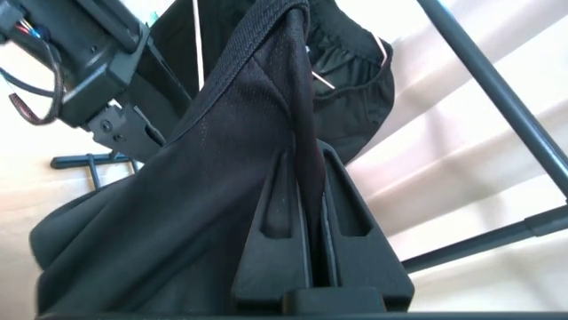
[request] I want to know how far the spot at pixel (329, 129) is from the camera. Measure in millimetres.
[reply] 588 mm.
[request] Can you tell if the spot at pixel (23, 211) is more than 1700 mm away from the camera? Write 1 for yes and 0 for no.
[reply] 0
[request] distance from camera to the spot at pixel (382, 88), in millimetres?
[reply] 530 mm.
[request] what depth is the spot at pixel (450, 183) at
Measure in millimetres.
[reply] 547 mm.
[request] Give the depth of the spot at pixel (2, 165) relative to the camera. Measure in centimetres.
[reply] 94.4 cm.
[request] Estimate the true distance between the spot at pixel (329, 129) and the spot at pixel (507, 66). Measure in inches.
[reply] 12.6 in.
